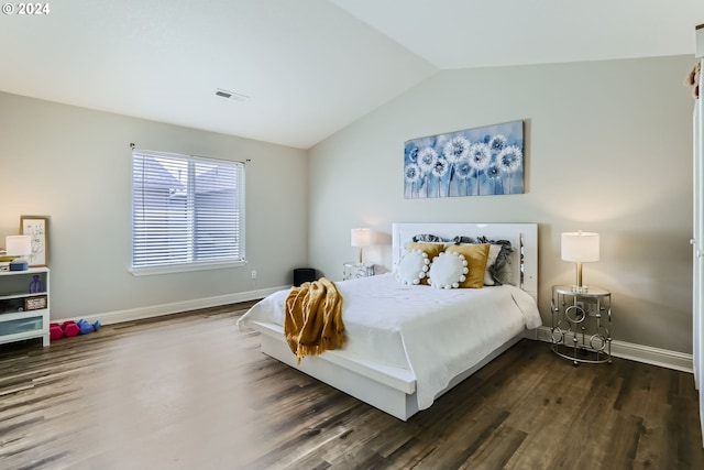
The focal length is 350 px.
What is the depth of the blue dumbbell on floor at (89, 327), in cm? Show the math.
Opposite edges: (77, 325), (101, 325)
Real size ≈ 26.6 cm
Size in the image = 101 - 77 = 24 px
Depth = focal length * real size / size in the image = 350 * 26.6 / 24 = 387.9 cm
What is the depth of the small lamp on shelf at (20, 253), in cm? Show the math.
Opposite edges: (19, 234), (19, 271)
Real size ≈ 34.2 cm
Size in the image = 271 - 234 = 37 px
Depth = focal length * real size / size in the image = 350 * 34.2 / 37 = 323.5 cm
